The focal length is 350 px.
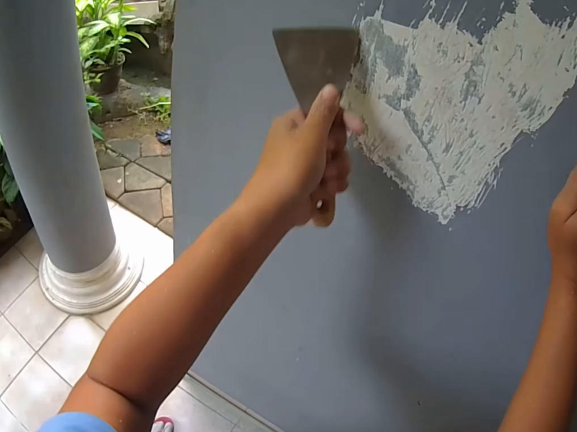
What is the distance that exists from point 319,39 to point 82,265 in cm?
138.4

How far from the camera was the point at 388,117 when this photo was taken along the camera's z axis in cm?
30.7

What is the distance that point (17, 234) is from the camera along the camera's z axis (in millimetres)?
1405

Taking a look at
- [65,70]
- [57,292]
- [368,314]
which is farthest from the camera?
[57,292]

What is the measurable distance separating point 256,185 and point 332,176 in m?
0.064

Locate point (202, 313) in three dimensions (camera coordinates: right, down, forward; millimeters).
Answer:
(-67, 76, 259)

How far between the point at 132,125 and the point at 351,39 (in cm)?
230.3

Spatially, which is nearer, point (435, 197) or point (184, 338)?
point (184, 338)

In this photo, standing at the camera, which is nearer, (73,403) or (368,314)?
(73,403)

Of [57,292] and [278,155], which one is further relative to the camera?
[57,292]

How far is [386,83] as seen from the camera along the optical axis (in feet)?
0.947

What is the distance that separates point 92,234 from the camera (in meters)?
1.206

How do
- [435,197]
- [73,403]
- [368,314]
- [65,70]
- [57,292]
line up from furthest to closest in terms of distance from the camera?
[57,292] > [65,70] > [368,314] > [435,197] > [73,403]

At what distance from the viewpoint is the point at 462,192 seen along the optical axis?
311 millimetres

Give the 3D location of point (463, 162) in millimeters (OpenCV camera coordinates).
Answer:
(162, -54, 292)

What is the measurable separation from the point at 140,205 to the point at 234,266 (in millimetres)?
1677

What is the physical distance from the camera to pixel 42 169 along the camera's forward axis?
87.0 cm

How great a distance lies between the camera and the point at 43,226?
3.443 ft

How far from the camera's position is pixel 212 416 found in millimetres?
1188

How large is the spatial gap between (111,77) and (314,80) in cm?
240.2

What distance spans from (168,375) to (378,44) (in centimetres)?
34.1

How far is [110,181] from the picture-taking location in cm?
185.0

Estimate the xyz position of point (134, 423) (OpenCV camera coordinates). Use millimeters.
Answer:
(-129, 171, 232)
